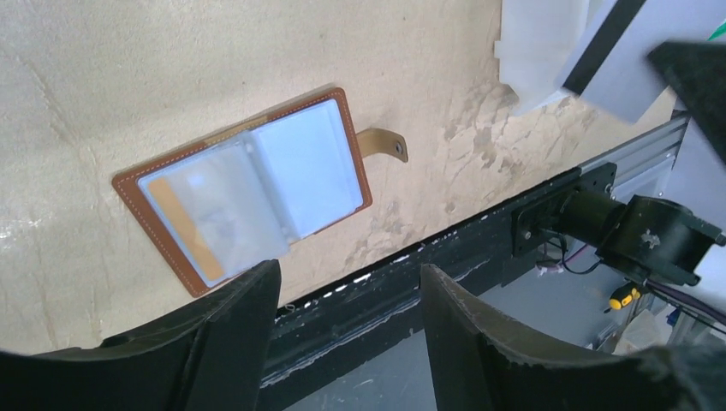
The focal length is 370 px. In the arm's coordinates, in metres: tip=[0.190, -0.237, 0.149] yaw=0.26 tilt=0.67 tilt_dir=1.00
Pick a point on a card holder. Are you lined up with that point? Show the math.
Card holder: pixel (258, 184)
Where the gripper would land if lowered vertically: (258, 176)
Error right in the picture ≈ -0.002 m
Error up in the picture ≈ -0.006 m
Picture right, in the arm's axes = (cos(yaw), sin(yaw)) = (cos(0.26), sin(0.26)) = (0.966, 0.257)
Picture up, in the arm's axes = (-sin(yaw), cos(yaw)) = (-0.257, 0.966)
Move = error right × picture right + error up × picture up = -0.002 × (0.966, 0.257) + (-0.006) × (-0.257, 0.966) = (0.000, -0.006) m
Target = tip + move = (0.190, -0.237) + (0.000, -0.006) = (0.190, -0.243) m
Length of the move = √(0.000² + (-0.006)²) = 0.006 m
Lined up (within 0.02 m)? 0.006 < 0.02, so yes
